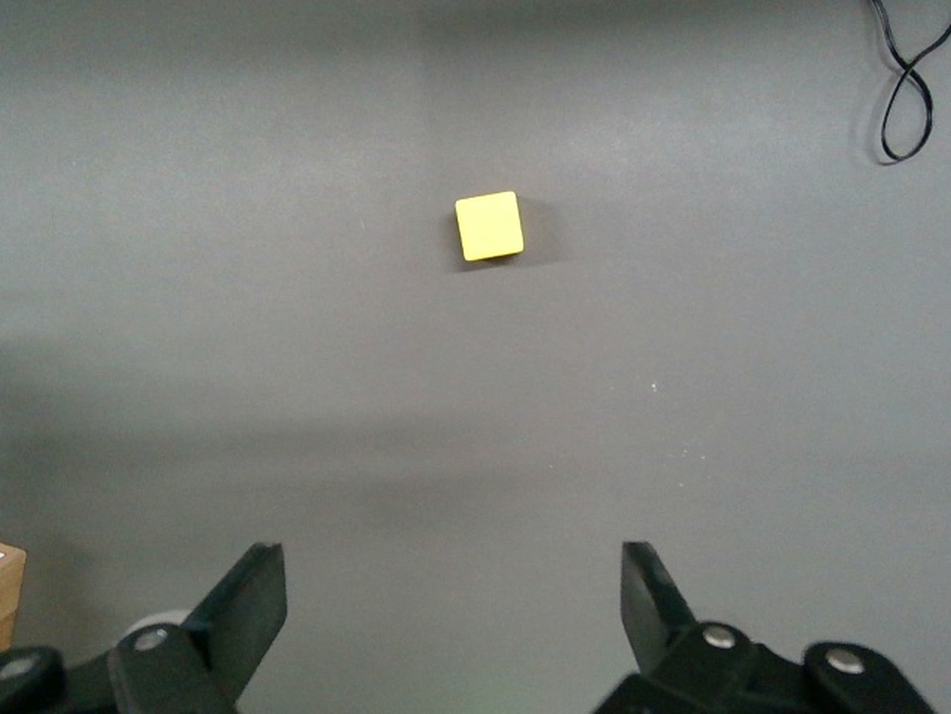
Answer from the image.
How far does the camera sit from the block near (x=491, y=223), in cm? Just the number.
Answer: 47
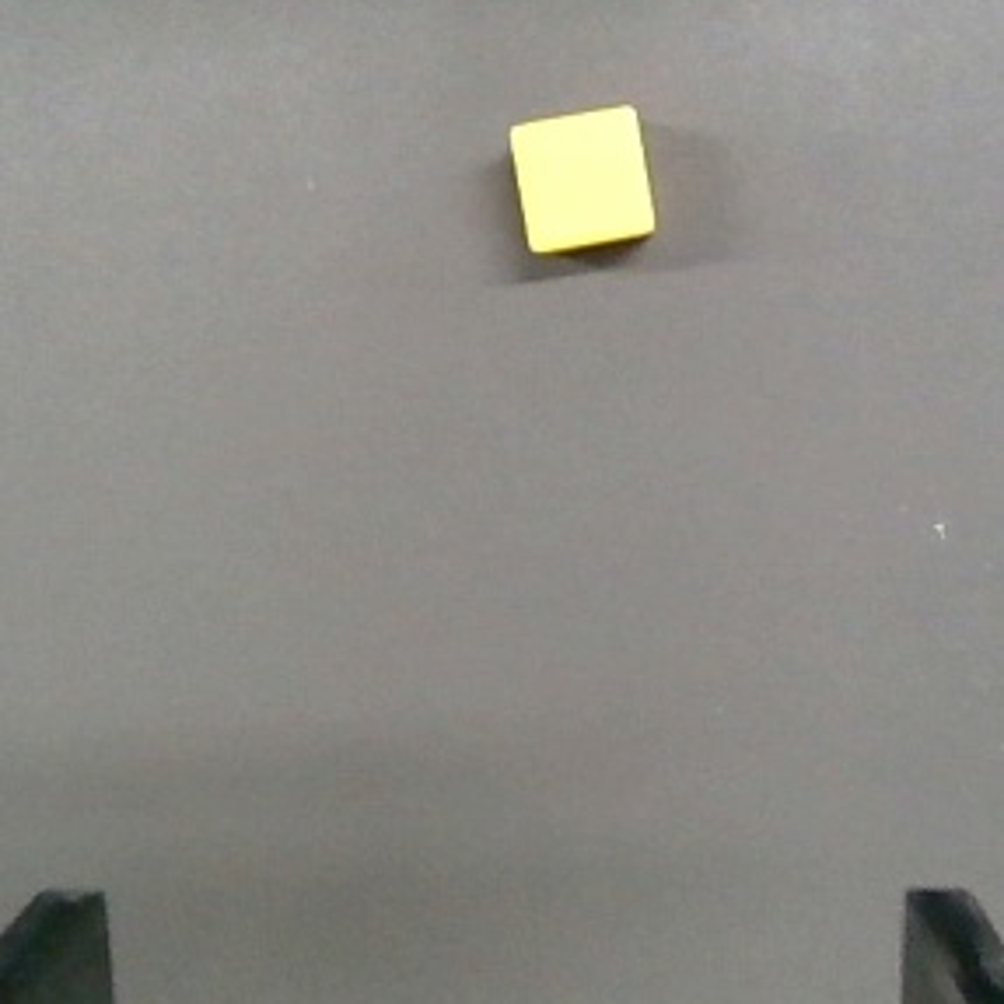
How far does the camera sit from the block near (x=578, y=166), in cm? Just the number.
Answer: 52
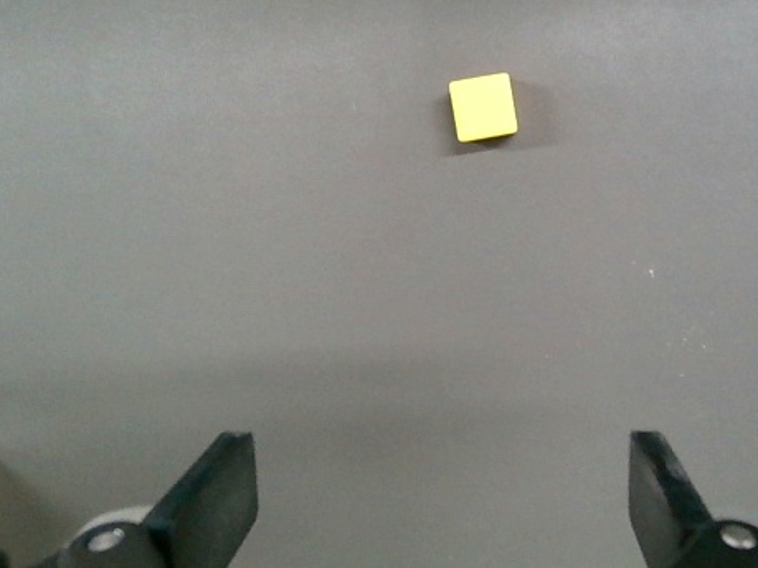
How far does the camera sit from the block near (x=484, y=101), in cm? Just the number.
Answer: 52
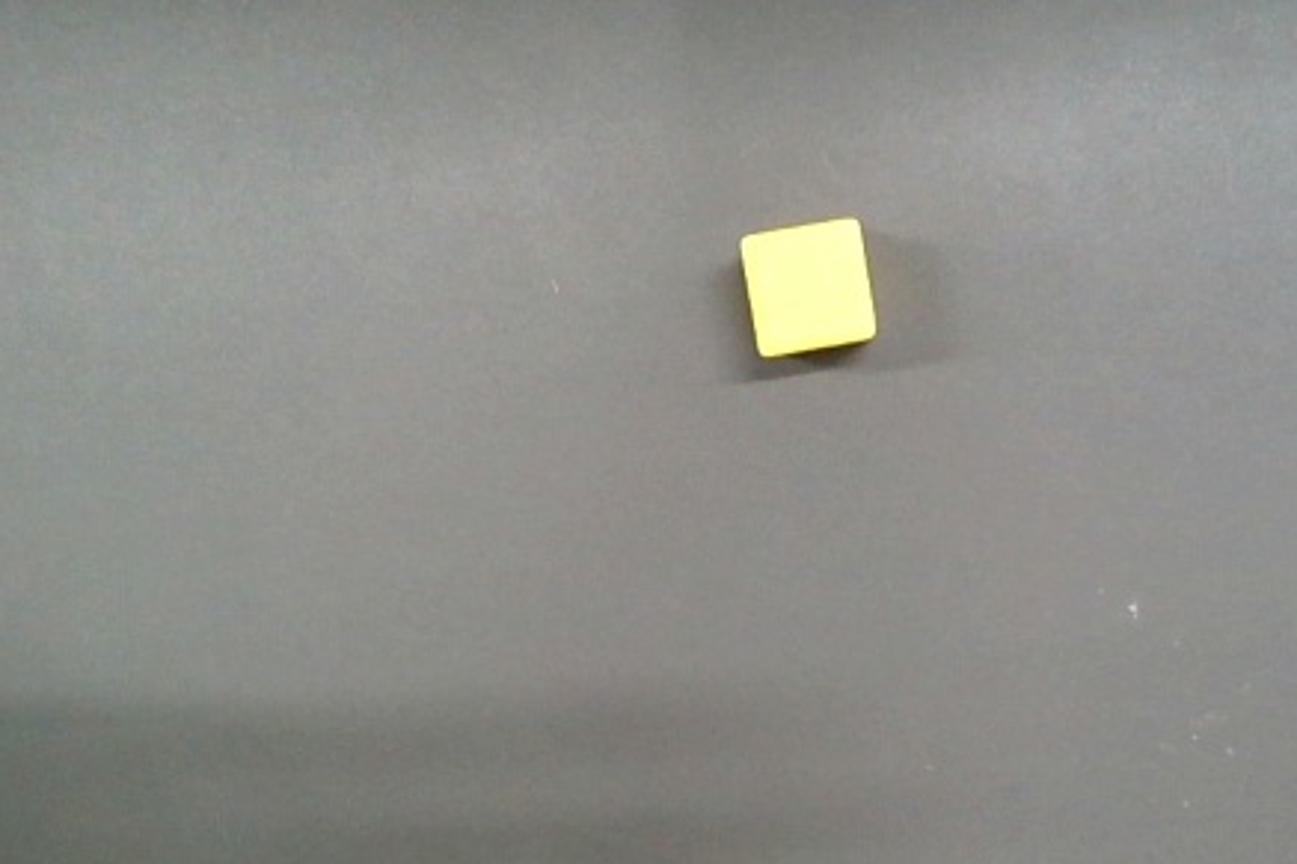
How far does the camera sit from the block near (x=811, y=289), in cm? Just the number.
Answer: 47
